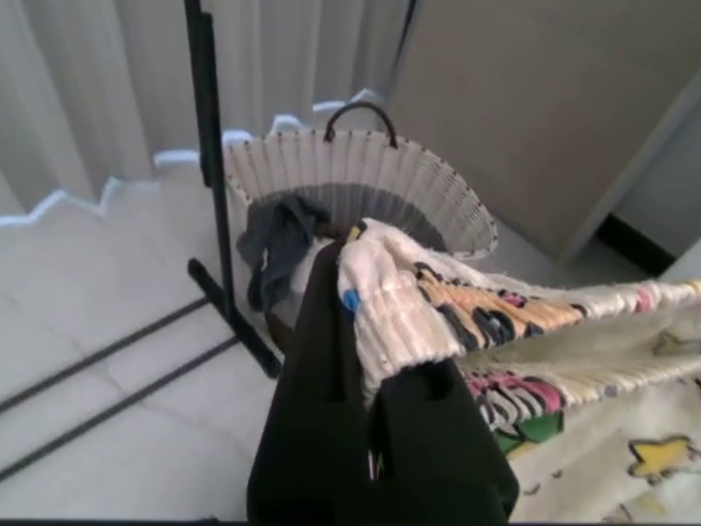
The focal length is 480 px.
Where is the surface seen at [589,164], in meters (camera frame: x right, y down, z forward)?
(0.620, -0.257, 1.279)

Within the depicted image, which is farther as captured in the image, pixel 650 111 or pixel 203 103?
pixel 650 111

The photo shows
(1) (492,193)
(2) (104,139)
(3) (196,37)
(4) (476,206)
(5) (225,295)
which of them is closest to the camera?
(3) (196,37)

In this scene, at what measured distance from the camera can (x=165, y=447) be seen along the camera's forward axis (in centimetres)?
94.5

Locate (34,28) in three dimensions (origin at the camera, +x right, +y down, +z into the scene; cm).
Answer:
(-68.8, -51.2, 96.4)

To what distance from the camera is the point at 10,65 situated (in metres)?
1.00

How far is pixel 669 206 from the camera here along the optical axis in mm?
1345

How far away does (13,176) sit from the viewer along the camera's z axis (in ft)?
3.79

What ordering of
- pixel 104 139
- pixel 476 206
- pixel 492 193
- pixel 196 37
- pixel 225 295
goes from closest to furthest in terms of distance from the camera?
pixel 196 37 < pixel 476 206 < pixel 225 295 < pixel 104 139 < pixel 492 193

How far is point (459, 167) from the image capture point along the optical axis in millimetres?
1562

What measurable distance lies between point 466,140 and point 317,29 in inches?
22.80

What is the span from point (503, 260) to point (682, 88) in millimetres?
579

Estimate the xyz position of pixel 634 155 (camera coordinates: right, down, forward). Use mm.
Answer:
(686, -261, 1197)

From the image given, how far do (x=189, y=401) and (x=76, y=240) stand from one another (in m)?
0.59

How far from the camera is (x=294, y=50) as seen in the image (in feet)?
4.87

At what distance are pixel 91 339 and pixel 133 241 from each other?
12.39 inches

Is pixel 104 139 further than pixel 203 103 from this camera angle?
Yes

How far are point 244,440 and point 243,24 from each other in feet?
3.62

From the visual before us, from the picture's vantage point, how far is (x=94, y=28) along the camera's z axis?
1.05 meters

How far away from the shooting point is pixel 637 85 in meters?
1.14

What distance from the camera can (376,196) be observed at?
1.07 metres

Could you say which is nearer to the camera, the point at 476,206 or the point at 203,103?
the point at 203,103

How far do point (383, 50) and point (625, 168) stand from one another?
967mm
